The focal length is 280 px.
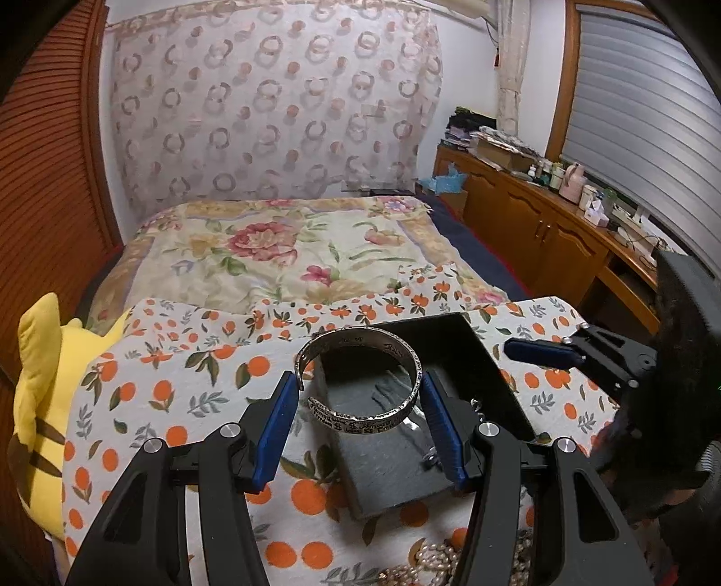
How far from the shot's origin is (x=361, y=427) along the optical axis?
110 millimetres

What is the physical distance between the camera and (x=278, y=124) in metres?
1.474

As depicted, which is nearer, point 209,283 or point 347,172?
point 209,283

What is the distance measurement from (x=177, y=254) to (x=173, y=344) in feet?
1.648

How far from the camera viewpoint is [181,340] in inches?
18.26

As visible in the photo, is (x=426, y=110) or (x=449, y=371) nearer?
(x=449, y=371)

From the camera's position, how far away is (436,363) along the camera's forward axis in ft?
0.821

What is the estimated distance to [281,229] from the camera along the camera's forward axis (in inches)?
39.36

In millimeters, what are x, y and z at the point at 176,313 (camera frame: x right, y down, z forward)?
(-394, 14, 501)

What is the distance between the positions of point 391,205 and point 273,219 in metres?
0.560

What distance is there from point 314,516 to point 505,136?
1.949m

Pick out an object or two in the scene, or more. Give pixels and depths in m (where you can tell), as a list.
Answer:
- wooden cabinet (540, 217): 1.212 m
- floral bedspread (280, 253): 0.883 m
- orange-print cloth (180, 382): 0.206 m
- yellow plush toy (45, 382)
- black tray (396, 473): 0.174 m
- silver engraved cuff bangle (357, 421)

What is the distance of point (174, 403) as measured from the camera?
19.0 cm

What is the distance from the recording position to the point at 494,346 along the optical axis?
0.931 feet

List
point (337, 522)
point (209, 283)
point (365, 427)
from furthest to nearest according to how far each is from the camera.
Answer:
point (209, 283)
point (337, 522)
point (365, 427)

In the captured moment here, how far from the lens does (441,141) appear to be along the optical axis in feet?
6.167

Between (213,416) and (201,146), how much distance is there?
188.2cm

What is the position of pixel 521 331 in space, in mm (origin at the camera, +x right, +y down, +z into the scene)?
(202, 32, 305)
